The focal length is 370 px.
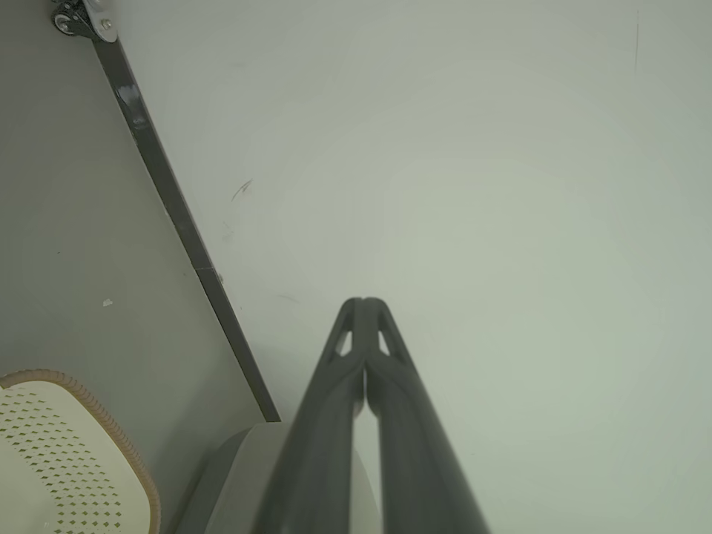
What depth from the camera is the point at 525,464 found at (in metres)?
1.002

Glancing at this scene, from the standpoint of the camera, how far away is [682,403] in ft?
2.664

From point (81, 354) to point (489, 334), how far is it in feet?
2.426

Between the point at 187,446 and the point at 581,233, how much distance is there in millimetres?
856

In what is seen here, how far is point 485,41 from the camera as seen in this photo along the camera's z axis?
537mm

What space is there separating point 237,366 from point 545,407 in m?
0.770

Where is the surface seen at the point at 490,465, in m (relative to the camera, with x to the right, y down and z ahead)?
(0.379, 0.561, 1.020)

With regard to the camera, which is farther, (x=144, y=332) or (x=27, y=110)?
(x=144, y=332)

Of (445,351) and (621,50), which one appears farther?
(445,351)

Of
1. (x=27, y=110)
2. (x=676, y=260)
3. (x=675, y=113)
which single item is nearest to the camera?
(x=27, y=110)

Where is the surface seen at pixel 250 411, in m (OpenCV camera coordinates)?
(-0.274, 0.375, 0.963)

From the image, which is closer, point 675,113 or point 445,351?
point 675,113

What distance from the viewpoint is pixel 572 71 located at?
0.541 meters

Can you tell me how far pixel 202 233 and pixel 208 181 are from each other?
11.7 cm

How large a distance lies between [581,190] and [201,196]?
71.2 cm

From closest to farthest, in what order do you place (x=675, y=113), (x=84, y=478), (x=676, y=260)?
(x=84, y=478) → (x=675, y=113) → (x=676, y=260)

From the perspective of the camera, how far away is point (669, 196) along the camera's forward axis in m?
0.612

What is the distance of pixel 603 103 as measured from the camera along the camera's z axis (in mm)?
557

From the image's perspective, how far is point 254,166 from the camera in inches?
26.63

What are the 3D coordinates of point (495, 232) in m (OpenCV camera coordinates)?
(0.266, -0.065, 0.686)

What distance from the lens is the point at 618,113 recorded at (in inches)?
22.06

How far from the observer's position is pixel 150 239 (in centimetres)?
68.6

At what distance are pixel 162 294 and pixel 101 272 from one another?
0.450ft
